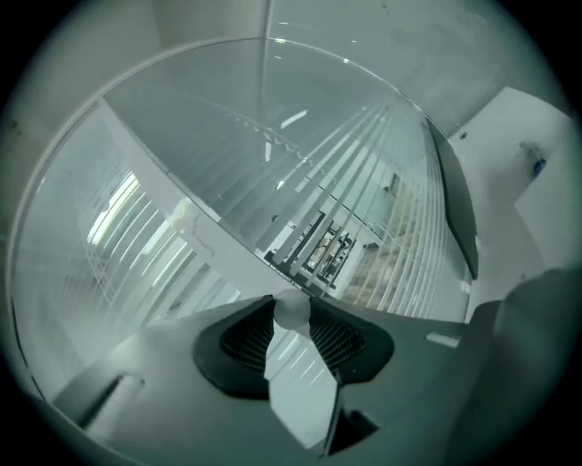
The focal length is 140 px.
camera to the surface at column 183, row 163 longer than camera to the surface at column 407, row 207? Answer yes or no.
no
What's the camera's distance to the slats at column 394, row 203? Give it in cm. Digits only.
20.3
Which sits further from the lens, the surface at column 200, row 133 or the surface at column 200, row 247?
surface at column 200, row 133
What's the distance from my viewpoint to the surface at column 282, row 267? Give it in cm. Digits only.
13.9
So which is further, the surface at column 370, row 116 or the surface at column 297, row 114?
surface at column 370, row 116
Compute the norm of the vector from the surface at column 297, row 114 to the slats at column 394, row 203. Give it in cm. Digits only.
24.5
